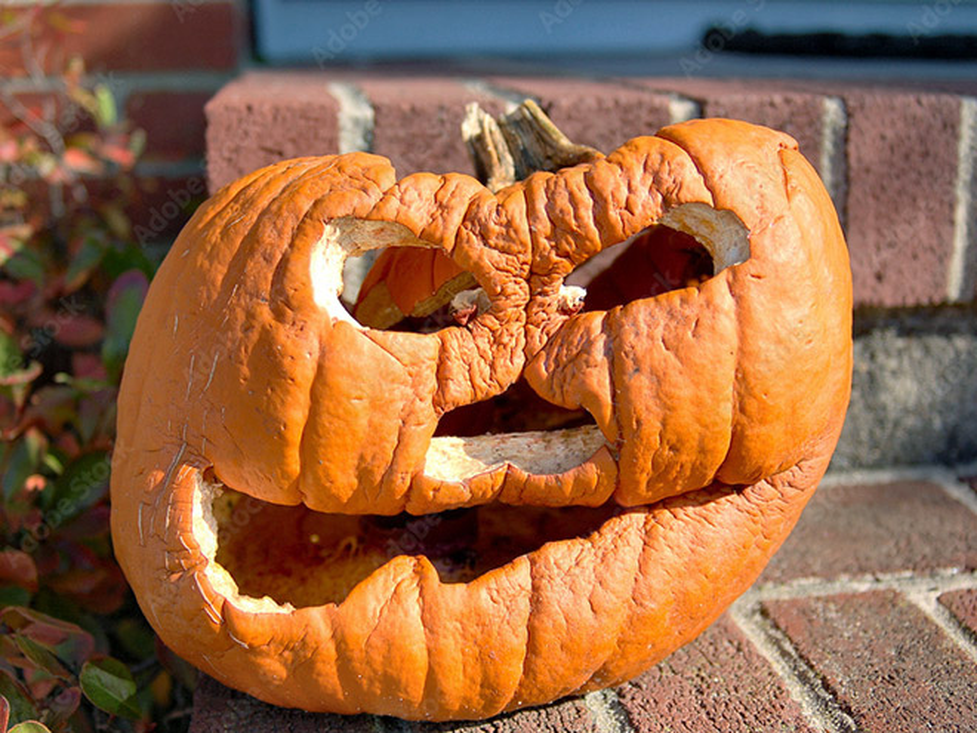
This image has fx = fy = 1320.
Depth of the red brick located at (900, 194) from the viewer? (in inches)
The red brick located at (900, 194) sits about 23.0 in away.

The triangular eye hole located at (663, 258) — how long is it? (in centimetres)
It's 7.1 cm long.

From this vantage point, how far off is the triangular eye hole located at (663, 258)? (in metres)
I'd say 0.512 m.

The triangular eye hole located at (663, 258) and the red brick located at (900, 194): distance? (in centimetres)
approx 14.0 cm

